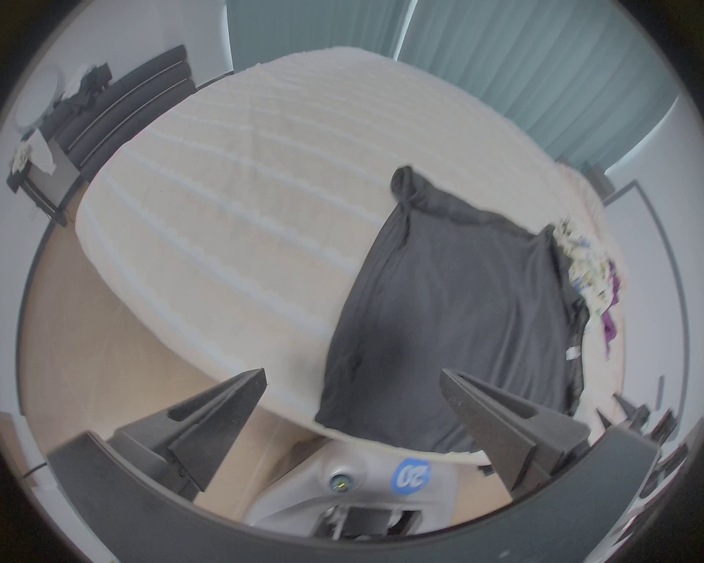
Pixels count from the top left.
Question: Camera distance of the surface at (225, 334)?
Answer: 17 cm.

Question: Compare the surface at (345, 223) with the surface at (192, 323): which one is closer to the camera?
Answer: The surface at (192, 323).

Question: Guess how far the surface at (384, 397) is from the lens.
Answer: 17 cm.

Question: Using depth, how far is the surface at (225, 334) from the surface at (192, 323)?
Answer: 4 cm.

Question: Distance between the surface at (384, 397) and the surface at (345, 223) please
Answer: 21 cm.

